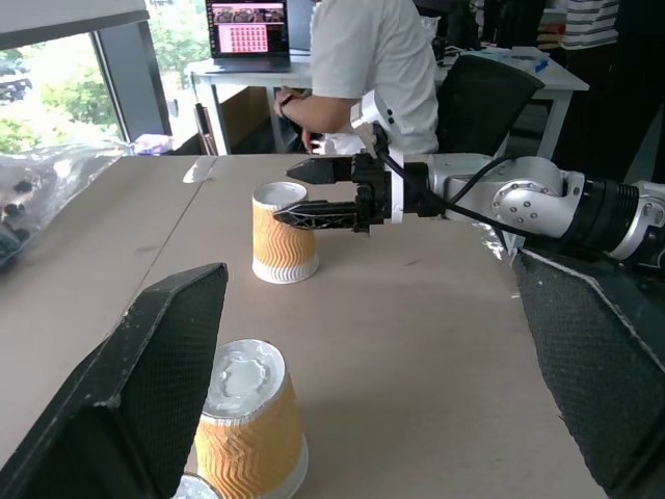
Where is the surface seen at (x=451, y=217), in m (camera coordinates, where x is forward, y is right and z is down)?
(0.353, 0.101, -0.030)

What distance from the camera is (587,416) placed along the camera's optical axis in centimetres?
7.3

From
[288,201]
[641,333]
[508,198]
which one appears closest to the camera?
[641,333]

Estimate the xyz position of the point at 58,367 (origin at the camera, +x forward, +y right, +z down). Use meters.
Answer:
(0.328, -0.223, 0.094)

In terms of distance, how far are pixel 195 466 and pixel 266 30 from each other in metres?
1.52

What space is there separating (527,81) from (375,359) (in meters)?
0.93

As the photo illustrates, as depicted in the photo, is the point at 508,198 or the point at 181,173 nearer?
the point at 508,198

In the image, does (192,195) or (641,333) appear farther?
(192,195)

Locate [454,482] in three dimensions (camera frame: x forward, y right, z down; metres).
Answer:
(0.255, 0.076, 0.145)

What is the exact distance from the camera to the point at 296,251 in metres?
0.40

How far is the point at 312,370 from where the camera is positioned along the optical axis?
0.32 m

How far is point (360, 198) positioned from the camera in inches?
13.56

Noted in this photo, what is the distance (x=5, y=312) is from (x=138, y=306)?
1.377 ft

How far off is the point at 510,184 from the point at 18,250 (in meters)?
0.50

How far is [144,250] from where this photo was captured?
0.46 m

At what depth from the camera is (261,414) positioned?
0.20 metres

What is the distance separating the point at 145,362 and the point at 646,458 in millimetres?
78

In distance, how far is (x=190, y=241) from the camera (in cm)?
47.6

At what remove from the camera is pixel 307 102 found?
3.061 ft

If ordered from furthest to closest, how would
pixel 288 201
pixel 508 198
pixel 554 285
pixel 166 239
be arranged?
pixel 166 239
pixel 288 201
pixel 508 198
pixel 554 285

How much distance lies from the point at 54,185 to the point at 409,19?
773 mm

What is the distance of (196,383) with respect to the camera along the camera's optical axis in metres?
0.08

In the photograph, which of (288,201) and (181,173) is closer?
(288,201)
